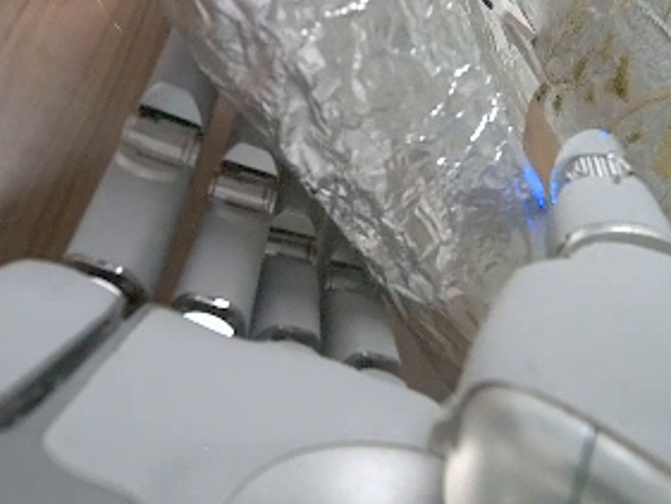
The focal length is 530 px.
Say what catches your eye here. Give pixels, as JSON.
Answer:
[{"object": "shiny wrinkled foil", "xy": [314, 5]}]

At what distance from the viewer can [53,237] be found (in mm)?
190

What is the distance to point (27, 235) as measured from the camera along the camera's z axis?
0.18m

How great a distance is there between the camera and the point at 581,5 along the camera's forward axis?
671 millimetres

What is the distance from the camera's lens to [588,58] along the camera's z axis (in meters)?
0.64

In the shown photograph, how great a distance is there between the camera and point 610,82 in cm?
60.5

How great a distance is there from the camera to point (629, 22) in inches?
23.23

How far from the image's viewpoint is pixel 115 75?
25.9 cm

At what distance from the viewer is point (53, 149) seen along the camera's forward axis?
211mm
